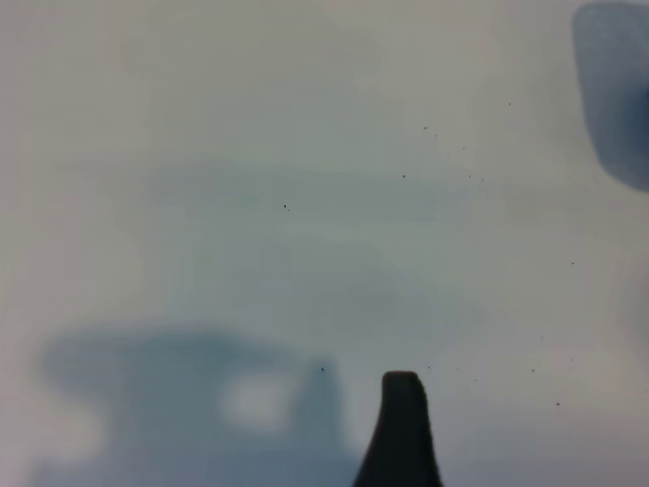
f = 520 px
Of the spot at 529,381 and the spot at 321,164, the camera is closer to the spot at 529,381.
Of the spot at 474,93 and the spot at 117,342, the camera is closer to the spot at 117,342.
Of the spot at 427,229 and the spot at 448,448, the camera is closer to the spot at 448,448.
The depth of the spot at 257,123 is 33.6 cm.
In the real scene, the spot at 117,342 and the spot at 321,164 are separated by 15.4 cm, point to point.
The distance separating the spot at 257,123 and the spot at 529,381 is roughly 22.1 cm.
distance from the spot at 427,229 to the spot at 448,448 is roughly 12.2 cm
